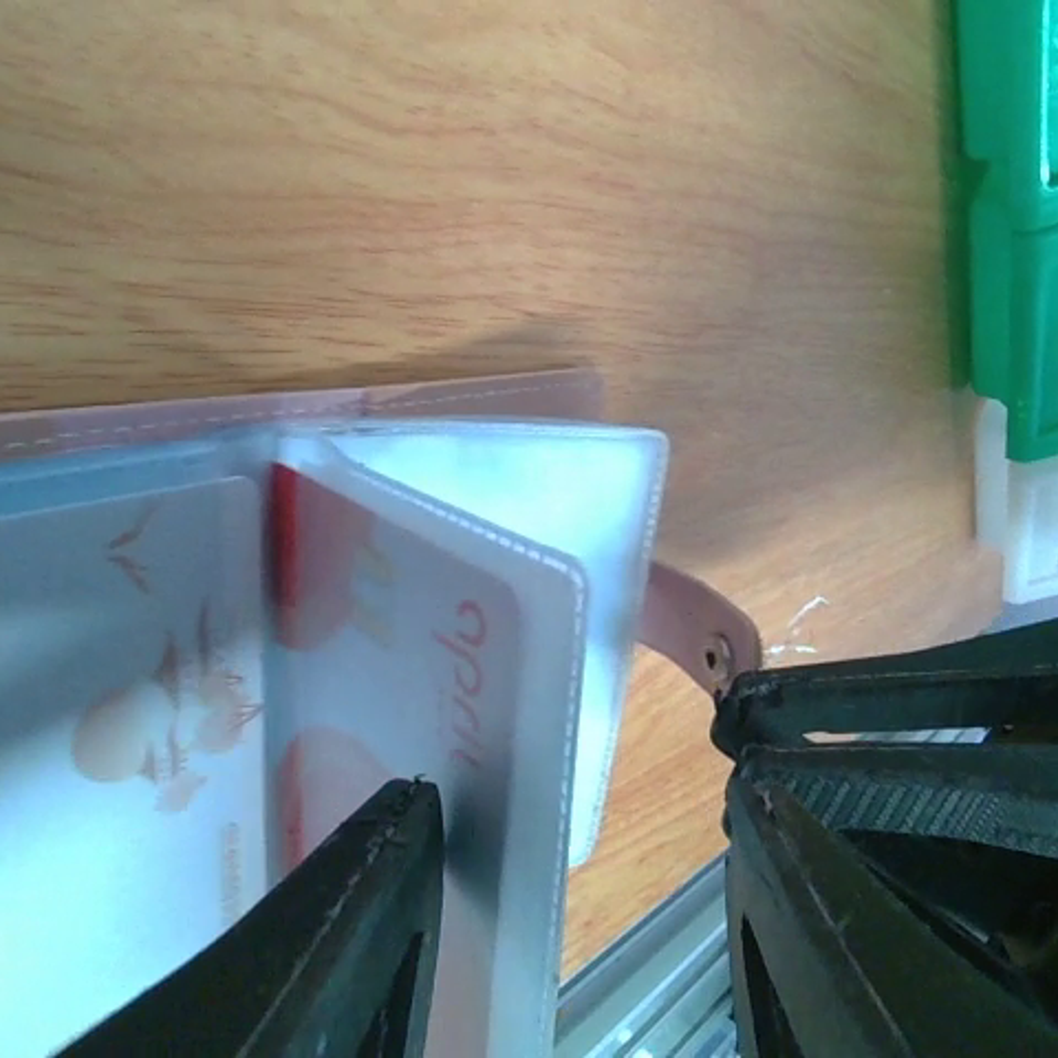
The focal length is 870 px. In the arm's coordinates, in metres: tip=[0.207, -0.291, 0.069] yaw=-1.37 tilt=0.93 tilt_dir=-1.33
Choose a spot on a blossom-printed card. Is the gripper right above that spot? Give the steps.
Blossom-printed card: at (73, 843)
Going straight down, the gripper lands at: (266, 649)
Error right in the image ~ -0.033 m
Error up in the image ~ -0.009 m
Image right, in the arm's axes = (cos(yaw), sin(yaw)) = (cos(-1.37), sin(-1.37)) = (0.199, -0.980)
Image up, in the arm's axes = (-sin(yaw), cos(yaw)) = (0.980, 0.199)
Move = error right * image right + error up * image up = -0.033 * (0.199, -0.980) + (-0.009) * (0.980, 0.199) = (-0.015, 0.031) m
Goal = tip + move = (0.207, -0.291) + (-0.015, 0.031) = (0.192, -0.260) m
Distance to move = sqrt((-0.015)**2 + 0.031**2) = 0.034 m
Lined up (within 0.02 m)? 0.034 >= 0.02, so no
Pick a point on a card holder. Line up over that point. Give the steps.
Card holder: at (177, 627)
Going straight down, the gripper lands at: (266, 649)
Error right in the image ~ -0.015 m
Error up in the image ~ 0.014 m
Image right, in the arm's axes = (cos(yaw), sin(yaw)) = (cos(-1.37), sin(-1.37)) = (0.199, -0.980)
Image up, in the arm's axes = (-sin(yaw), cos(yaw)) = (0.980, 0.199)
Move = error right * image right + error up * image up = -0.015 * (0.199, -0.980) + 0.014 * (0.980, 0.199) = (0.011, 0.017) m
Goal = tip + move = (0.207, -0.291) + (0.011, 0.017) = (0.218, -0.274) m
Distance to move = sqrt(0.011**2 + 0.017**2) = 0.02025 m
Lined up before moving (within 0.02 m)? 0.02025 >= 0.02, so no
